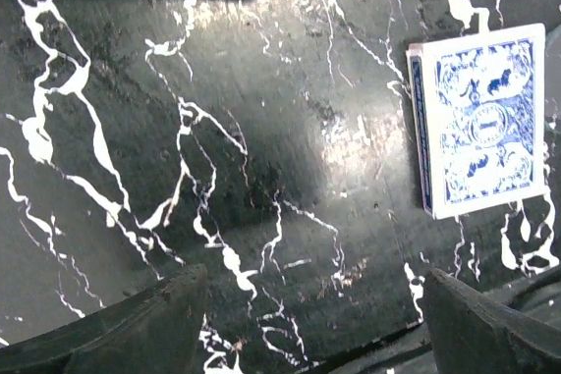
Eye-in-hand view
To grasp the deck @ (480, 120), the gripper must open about 2.7 in.
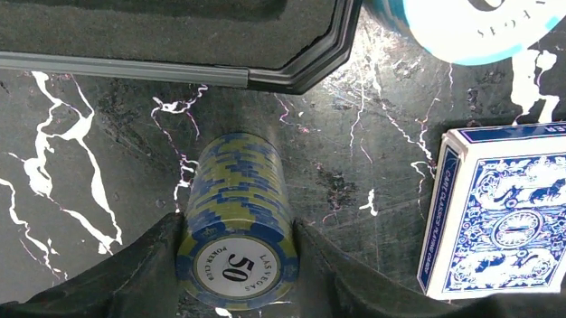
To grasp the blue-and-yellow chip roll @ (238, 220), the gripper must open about 1.4 in.
